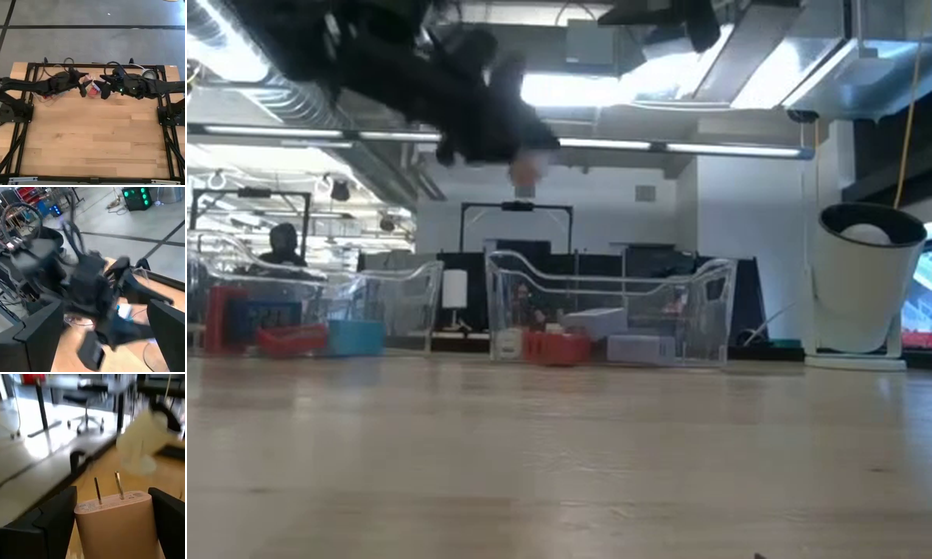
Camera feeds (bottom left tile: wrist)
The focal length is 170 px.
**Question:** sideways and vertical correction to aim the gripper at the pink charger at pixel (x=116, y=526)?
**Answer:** 0.0 inches right, 0.1 inches down

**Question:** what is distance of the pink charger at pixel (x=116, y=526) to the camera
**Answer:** 3.3 inches

